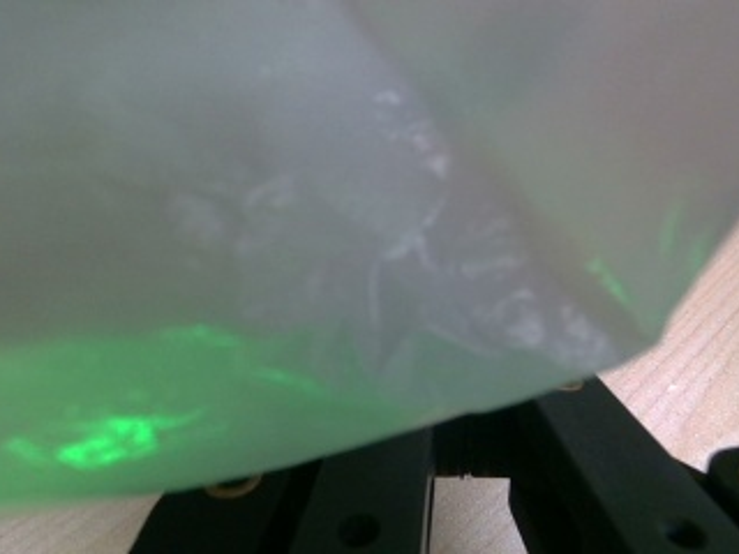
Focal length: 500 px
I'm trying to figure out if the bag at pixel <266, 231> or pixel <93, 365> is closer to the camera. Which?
Pixel <93, 365>.
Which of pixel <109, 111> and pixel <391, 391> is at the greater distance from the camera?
Pixel <109, 111>.
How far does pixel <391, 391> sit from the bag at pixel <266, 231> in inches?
About 2.3 in.
